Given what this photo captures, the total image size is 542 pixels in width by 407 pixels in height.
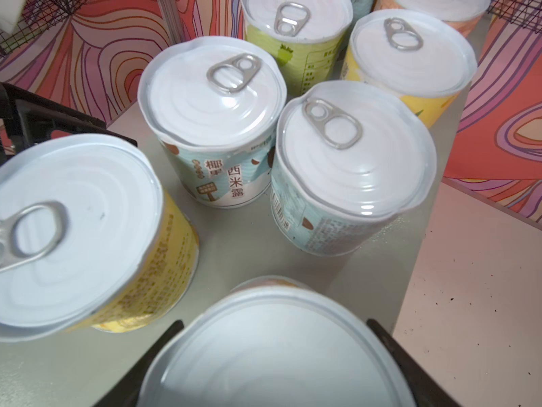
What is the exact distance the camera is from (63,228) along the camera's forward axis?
86 millimetres

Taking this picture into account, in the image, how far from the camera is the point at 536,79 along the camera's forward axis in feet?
1.327

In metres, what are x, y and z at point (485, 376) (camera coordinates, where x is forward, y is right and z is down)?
(0.428, 0.402, 0.302)

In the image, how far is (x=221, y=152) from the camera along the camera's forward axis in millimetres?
106

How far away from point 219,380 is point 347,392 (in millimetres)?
36

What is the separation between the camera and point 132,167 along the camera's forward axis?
97 millimetres

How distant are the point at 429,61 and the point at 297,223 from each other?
0.122 metres

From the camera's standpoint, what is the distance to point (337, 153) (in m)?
0.108

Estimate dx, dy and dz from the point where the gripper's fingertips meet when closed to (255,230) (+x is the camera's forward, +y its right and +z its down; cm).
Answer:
(5.9, -0.9, -3.3)

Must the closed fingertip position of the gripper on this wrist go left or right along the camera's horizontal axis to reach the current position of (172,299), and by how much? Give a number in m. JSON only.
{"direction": "left", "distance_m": 0.052}

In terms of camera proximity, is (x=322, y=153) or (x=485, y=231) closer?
(x=322, y=153)

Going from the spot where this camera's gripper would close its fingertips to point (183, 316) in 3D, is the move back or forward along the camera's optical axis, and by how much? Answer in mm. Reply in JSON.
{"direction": "forward", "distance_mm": 37}

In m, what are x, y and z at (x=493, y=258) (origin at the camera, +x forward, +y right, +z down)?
(0.521, 0.507, 0.117)

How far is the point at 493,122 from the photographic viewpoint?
1.580ft

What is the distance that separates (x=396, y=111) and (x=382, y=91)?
0.013 metres

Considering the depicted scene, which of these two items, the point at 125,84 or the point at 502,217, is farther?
the point at 125,84

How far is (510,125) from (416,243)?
53.5cm

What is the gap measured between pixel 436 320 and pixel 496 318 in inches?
5.09

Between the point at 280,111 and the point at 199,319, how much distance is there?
9.2 cm

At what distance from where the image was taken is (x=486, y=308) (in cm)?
47.7

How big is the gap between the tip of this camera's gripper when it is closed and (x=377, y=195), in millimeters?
72

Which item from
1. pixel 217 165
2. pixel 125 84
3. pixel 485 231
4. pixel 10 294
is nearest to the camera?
pixel 10 294

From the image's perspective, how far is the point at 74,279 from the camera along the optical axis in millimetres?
80

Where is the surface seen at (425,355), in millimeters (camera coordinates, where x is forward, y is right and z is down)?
(437, 298, 272)

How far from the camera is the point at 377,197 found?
0.100 meters

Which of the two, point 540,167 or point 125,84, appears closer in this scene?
point 540,167

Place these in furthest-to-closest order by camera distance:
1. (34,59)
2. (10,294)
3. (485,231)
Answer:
(485,231) > (34,59) > (10,294)
